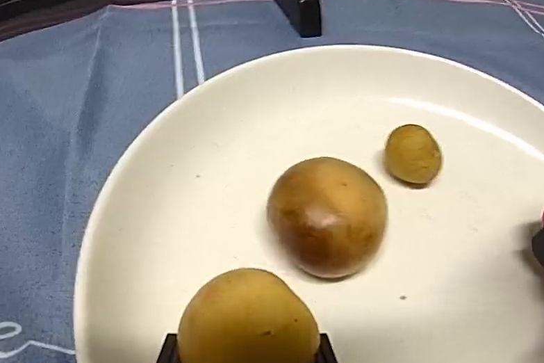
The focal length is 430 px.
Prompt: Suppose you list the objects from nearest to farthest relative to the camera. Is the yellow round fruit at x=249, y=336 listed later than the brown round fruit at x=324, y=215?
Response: No.

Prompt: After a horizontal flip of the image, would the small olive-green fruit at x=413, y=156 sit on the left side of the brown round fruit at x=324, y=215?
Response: Yes.

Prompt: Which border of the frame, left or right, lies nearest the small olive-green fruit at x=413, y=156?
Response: Right.

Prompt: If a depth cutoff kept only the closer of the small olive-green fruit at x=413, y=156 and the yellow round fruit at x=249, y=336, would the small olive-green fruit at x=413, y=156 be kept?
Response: No.

